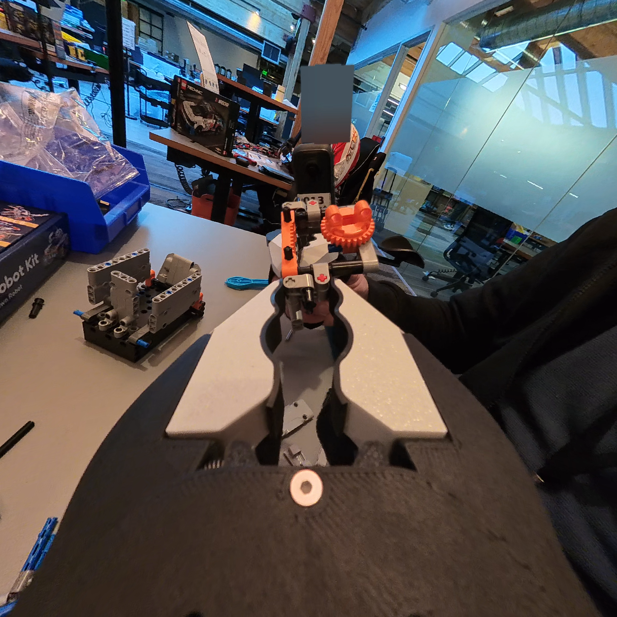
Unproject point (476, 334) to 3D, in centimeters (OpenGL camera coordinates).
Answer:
(23.8, -3.7, -36.8)

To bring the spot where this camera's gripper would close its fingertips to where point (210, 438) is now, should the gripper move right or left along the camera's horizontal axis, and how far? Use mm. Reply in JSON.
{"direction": "left", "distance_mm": 24}

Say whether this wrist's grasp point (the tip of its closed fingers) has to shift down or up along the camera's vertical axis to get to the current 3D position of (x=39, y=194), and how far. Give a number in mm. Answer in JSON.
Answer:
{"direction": "up", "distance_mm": 117}

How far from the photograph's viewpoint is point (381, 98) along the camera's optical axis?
425.6cm

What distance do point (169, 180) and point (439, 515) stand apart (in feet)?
11.215

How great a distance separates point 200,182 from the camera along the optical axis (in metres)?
1.984

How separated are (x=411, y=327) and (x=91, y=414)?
368mm

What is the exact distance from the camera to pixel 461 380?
0.329m

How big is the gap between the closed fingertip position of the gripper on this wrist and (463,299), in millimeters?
335

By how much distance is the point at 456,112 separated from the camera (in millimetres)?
2570

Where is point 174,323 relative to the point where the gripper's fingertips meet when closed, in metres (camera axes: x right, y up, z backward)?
(-0.153, -0.033, -0.144)

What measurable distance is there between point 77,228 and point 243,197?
3161 mm

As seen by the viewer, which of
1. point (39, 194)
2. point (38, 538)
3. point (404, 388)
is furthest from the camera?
point (39, 194)

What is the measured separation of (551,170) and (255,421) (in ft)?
7.875

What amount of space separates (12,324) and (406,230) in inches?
183.26

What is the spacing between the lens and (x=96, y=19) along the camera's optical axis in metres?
3.997

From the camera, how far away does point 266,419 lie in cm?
7.0

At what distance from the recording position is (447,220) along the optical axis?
11.258 ft

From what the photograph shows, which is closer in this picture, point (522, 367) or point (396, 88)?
point (522, 367)

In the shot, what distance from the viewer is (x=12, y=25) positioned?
1.801 meters

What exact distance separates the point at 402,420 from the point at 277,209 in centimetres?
188.7

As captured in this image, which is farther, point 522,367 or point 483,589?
point 522,367

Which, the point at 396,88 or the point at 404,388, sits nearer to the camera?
the point at 404,388

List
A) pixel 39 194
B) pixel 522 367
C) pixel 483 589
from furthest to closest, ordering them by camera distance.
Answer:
pixel 39 194, pixel 522 367, pixel 483 589

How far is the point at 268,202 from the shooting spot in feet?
5.868

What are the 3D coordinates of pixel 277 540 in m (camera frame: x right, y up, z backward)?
(-0.005, -0.038, -0.043)

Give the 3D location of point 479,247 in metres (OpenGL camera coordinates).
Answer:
(1.735, 0.618, -2.629)
